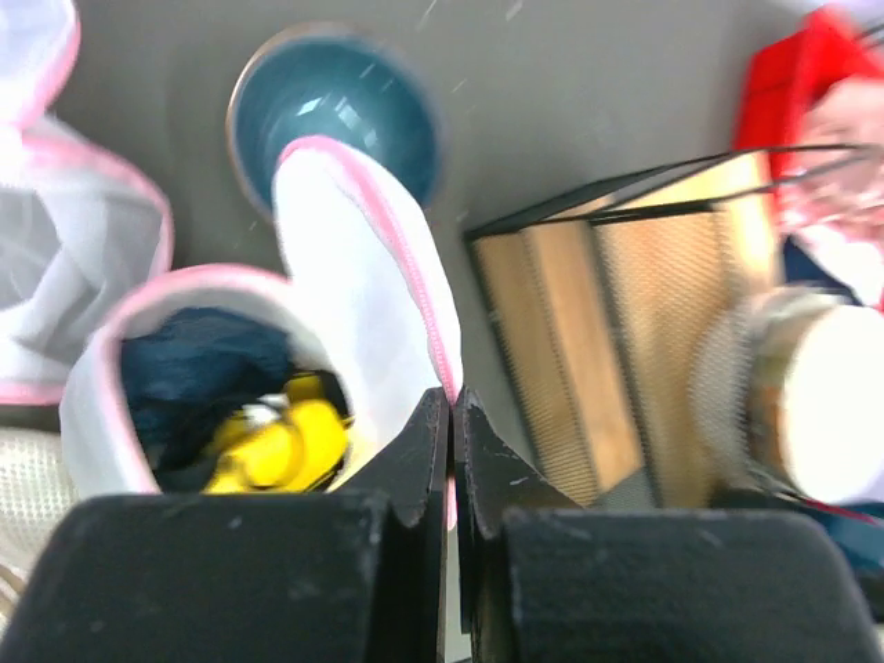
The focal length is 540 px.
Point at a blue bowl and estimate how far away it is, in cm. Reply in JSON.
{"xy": [318, 79], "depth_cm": 36.3}
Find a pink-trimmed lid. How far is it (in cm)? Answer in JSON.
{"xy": [37, 28], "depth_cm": 28.6}
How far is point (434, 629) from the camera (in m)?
0.068
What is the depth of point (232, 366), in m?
0.260
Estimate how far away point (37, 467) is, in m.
0.315
